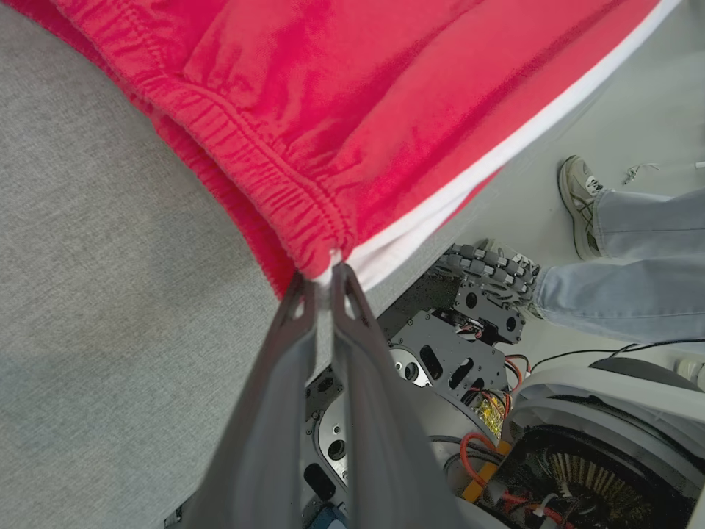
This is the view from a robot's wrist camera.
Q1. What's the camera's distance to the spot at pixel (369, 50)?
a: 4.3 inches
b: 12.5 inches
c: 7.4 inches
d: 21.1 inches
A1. c: 7.4 inches

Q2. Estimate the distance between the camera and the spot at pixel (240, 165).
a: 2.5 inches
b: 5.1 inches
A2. b: 5.1 inches

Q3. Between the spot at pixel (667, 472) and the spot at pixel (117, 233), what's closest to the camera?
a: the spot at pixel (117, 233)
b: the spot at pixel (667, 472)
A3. a: the spot at pixel (117, 233)

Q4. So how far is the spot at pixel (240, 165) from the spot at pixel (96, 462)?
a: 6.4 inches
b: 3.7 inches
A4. a: 6.4 inches

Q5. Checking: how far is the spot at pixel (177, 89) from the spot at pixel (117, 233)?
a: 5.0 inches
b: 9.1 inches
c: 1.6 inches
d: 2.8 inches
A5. d: 2.8 inches

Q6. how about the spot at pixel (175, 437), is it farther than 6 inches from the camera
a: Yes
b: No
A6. a: Yes

